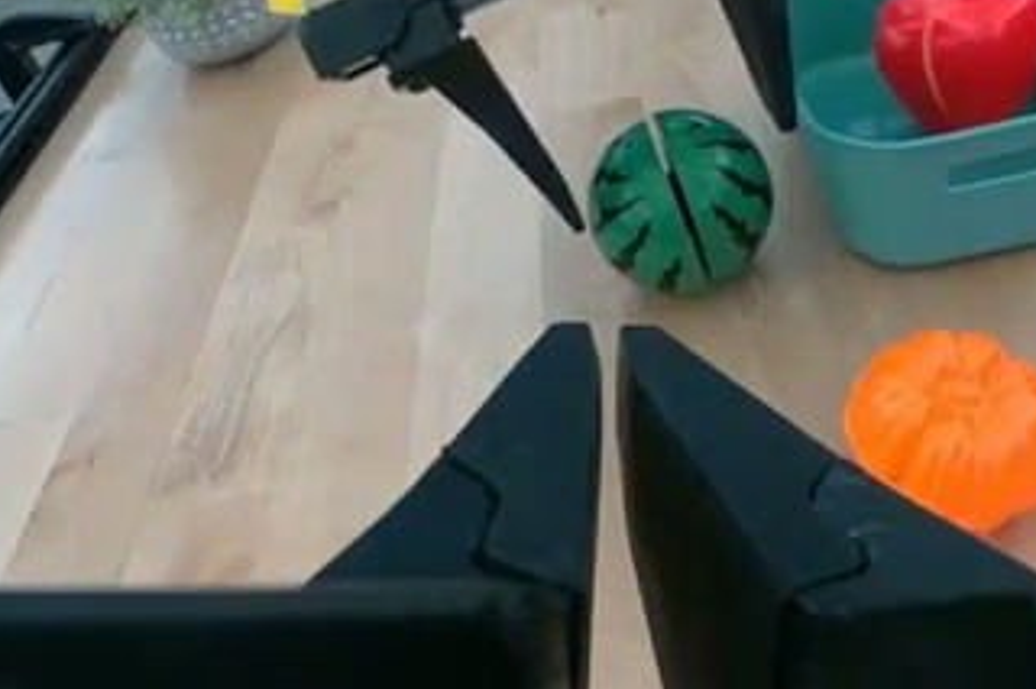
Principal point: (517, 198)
Query: quick one: x, y, z of the green watermelon from the camera in mm? axes x right, y down, z forward.
Result: [54, -2, 337]
Query: In mm, what is the displacement from the camera's optical center to the orange ball? Use the axes x right, y down, z forward.
Result: [106, 56, 252]
